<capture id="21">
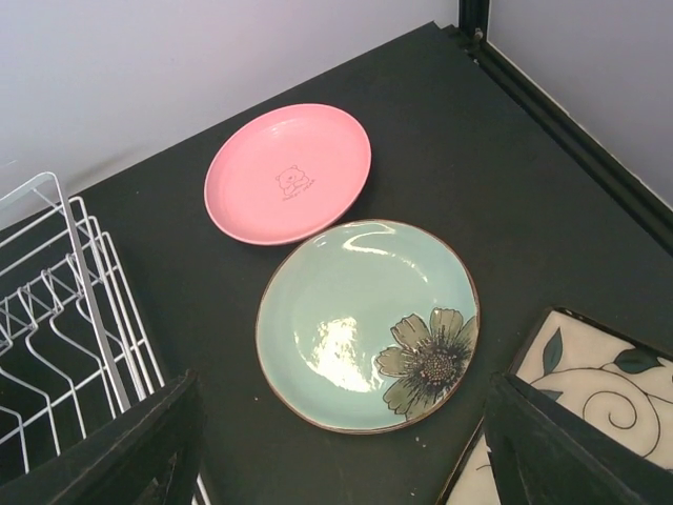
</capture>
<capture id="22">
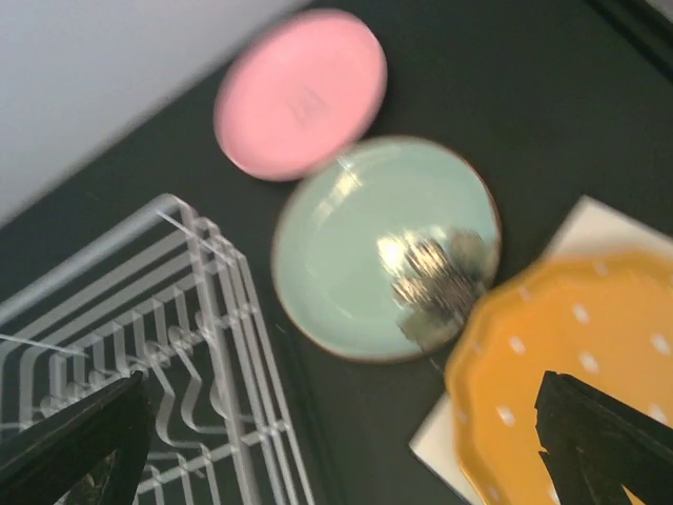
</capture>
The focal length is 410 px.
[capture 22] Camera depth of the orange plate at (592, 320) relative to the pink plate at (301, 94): closer.
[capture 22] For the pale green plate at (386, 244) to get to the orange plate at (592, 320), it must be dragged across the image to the right.
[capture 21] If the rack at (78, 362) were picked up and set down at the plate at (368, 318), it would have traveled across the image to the right.
